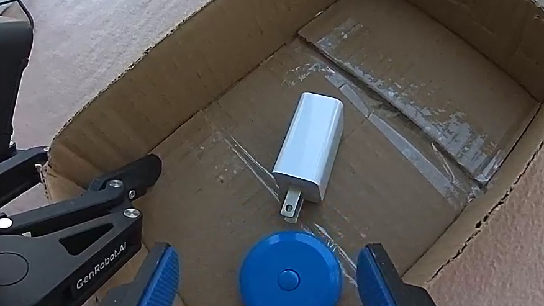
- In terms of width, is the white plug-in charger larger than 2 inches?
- no
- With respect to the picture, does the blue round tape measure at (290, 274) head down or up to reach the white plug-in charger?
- up
